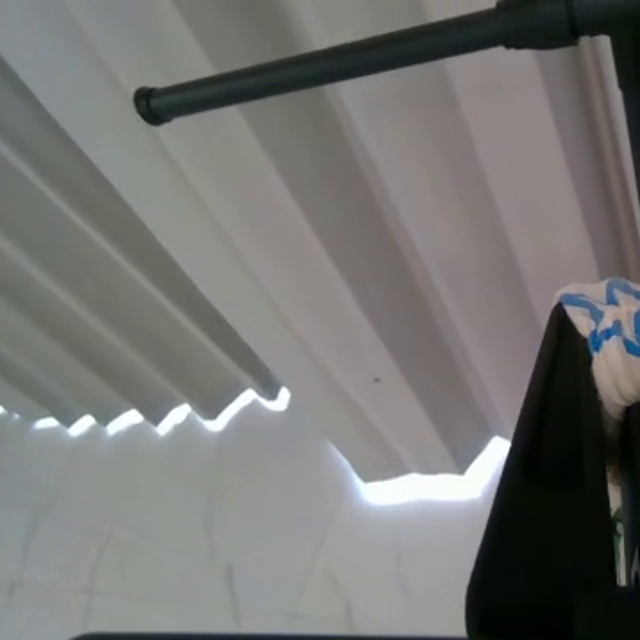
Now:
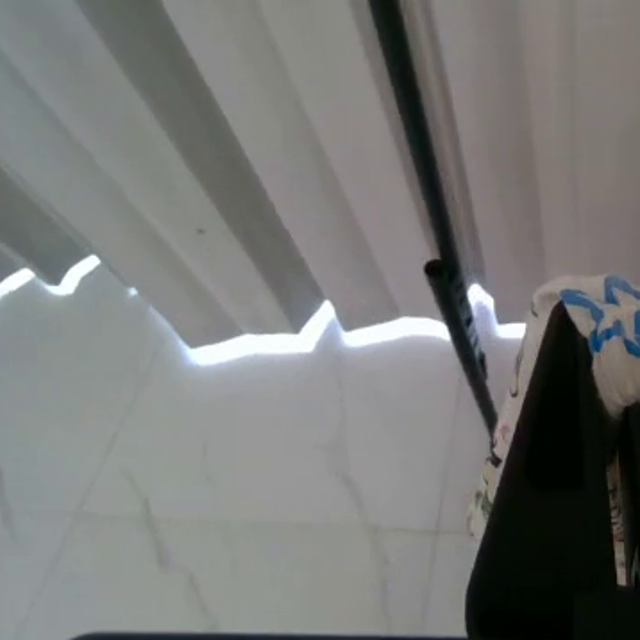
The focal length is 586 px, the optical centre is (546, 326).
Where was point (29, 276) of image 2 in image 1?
[252, 395]
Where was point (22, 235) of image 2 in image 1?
[249, 361]
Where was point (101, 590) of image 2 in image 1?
out of view
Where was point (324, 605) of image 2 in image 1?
out of view
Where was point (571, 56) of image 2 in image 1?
out of view
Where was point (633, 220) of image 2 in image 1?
out of view
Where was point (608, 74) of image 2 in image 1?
out of view
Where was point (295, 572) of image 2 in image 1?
out of view
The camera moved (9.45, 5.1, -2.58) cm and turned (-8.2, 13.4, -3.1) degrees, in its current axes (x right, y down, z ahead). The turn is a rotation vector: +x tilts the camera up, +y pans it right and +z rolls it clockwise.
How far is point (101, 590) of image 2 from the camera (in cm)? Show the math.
In image 1: out of view, so can't triangulate
Depth by eye ≈ 116.3 cm
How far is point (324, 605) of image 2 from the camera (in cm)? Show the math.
In image 1: out of view, so can't triangulate
Depth by eye ≈ 114.3 cm
